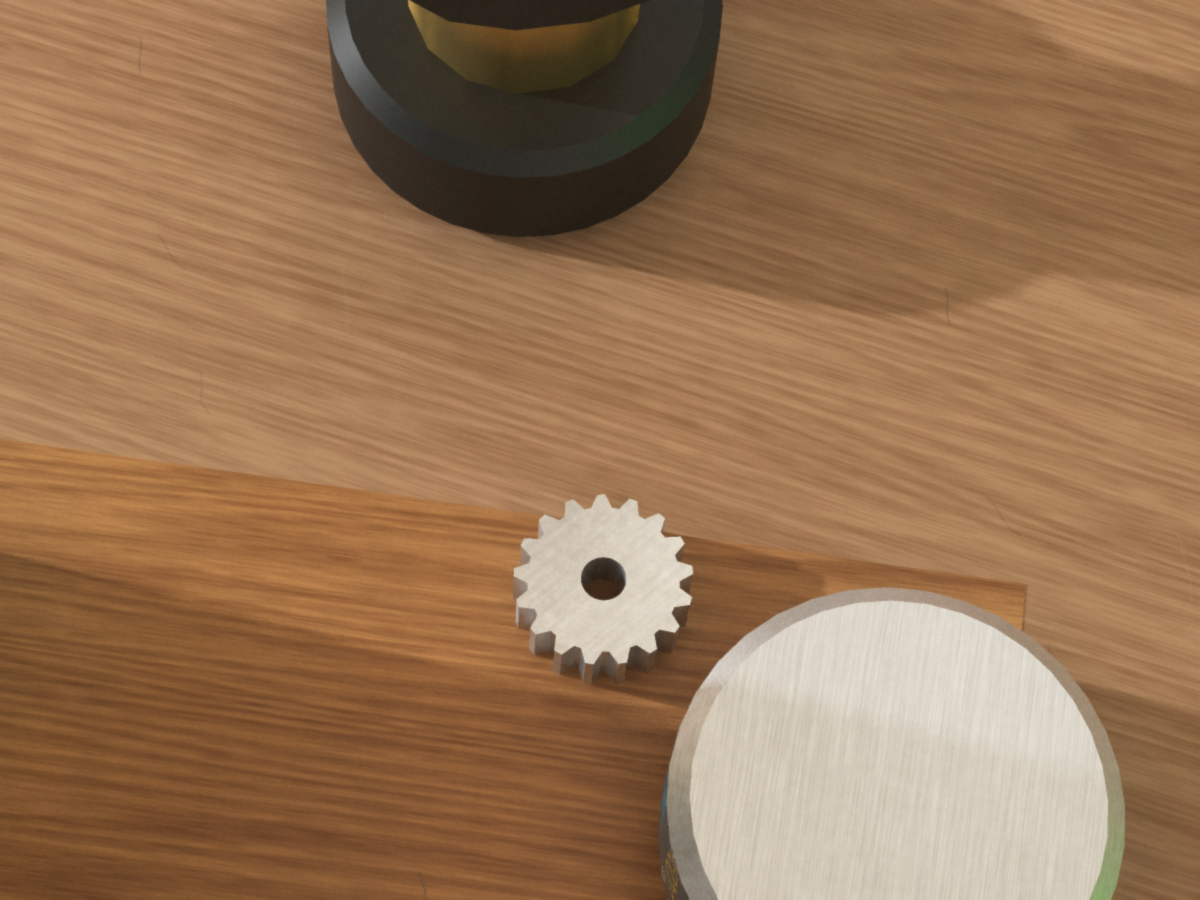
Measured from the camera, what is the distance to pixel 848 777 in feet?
1.697

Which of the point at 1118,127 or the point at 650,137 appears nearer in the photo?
the point at 650,137

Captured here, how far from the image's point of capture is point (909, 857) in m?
0.512

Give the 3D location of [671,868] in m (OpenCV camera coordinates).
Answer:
(0.013, 0.078, 0.522)

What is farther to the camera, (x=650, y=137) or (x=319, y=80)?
(x=319, y=80)

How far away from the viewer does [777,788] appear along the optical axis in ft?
1.692

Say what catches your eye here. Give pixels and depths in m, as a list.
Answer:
- gear [612, 559]: 0.554 m

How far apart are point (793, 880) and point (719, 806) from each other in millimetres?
19

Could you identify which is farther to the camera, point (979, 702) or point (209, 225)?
point (209, 225)

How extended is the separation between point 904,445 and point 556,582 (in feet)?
0.267

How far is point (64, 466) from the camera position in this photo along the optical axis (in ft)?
1.875

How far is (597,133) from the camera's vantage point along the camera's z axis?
56.5 centimetres

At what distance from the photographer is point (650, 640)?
21.58 inches

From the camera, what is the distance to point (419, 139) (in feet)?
1.857

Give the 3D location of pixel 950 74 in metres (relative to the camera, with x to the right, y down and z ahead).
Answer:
(0.076, -0.082, 0.613)

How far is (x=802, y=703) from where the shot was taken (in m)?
0.522

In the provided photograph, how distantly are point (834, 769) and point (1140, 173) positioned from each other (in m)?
0.165

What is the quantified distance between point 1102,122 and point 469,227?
140mm
